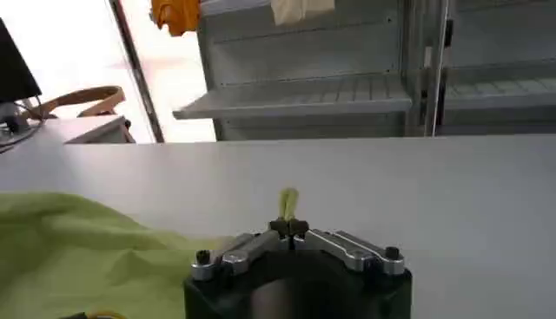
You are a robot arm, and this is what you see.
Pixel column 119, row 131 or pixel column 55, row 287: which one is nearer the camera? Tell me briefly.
Pixel column 55, row 287 is the nearer one.
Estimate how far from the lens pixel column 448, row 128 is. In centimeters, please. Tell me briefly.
It's roughly 124.3 cm from the lens.
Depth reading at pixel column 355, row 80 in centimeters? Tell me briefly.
Somewhere near 123.0 cm.
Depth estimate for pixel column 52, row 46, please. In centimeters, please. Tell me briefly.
202.0 cm.
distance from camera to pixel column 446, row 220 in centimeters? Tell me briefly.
31.7 cm from the camera.
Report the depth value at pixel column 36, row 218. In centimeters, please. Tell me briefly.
Roughly 31.5 cm.
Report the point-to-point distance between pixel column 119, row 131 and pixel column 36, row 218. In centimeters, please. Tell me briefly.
My estimate is 74.4 cm.
